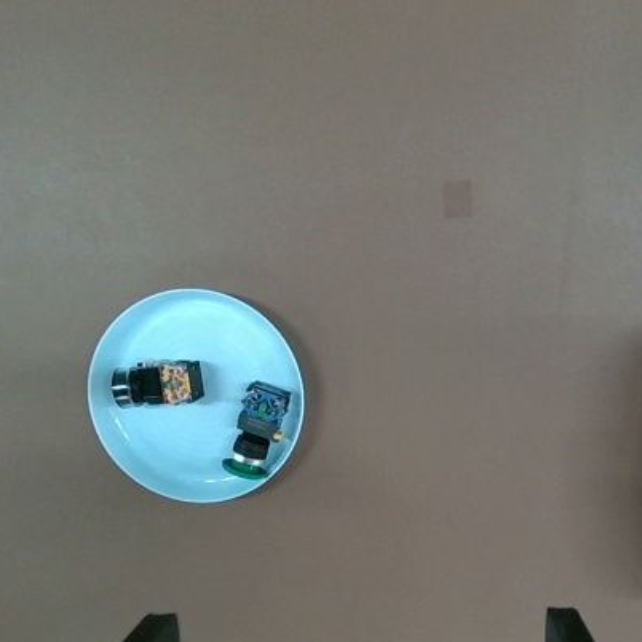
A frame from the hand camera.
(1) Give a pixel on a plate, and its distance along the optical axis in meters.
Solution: x=195, y=462, 0.549 meters
